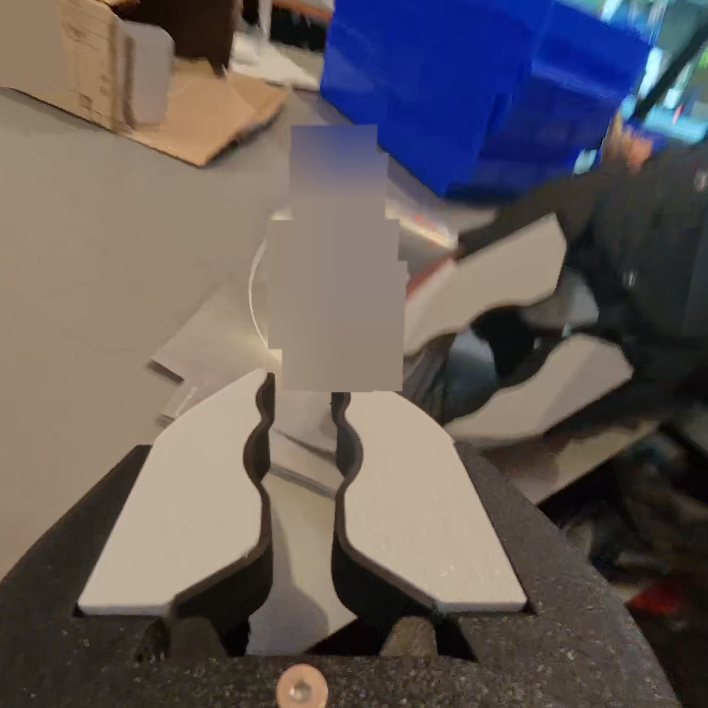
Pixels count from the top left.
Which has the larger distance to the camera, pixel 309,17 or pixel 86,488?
Pixel 309,17.
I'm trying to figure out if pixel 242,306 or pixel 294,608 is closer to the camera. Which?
Pixel 294,608.
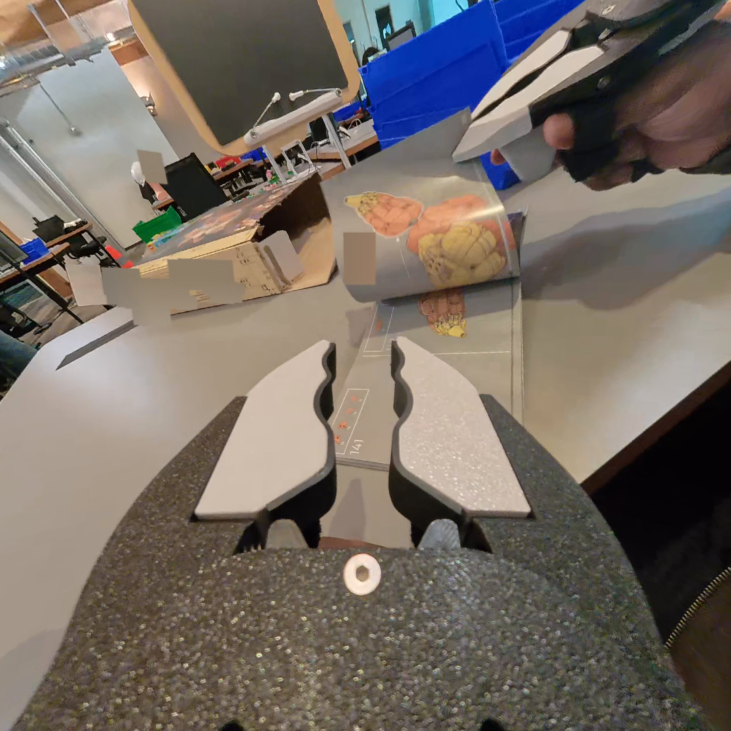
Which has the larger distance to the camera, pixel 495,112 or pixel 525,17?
Pixel 525,17.
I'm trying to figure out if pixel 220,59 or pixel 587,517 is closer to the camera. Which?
Pixel 587,517.
